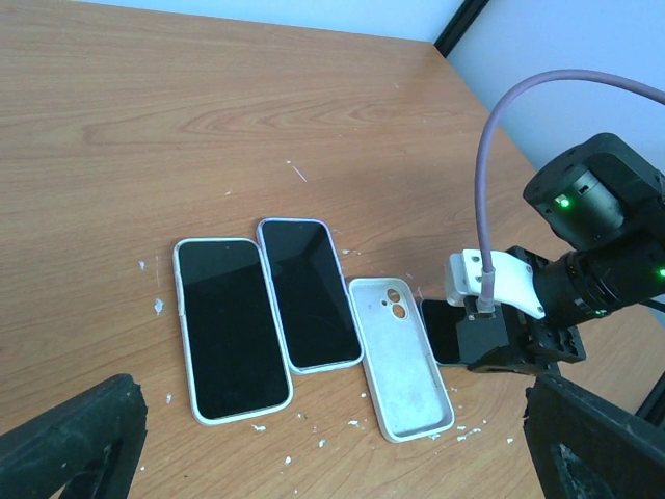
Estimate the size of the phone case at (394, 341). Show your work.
Physical span ~ 15.4 cm
Edges: (377, 278), (421, 436)
Span in pixels = sqrt((421 - 377)**2 + (436 - 278)**2) = 164 px
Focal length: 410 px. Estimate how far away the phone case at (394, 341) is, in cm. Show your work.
Depth = focal length * physical span / span in pixels = 410 * 15.4 / 164 = 38.5 cm
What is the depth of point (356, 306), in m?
0.396
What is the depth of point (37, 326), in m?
0.273
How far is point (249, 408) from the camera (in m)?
0.295
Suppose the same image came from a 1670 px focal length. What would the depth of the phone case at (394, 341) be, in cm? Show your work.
Depth = focal length * physical span / span in pixels = 1670 * 15.4 / 164 = 156.8 cm
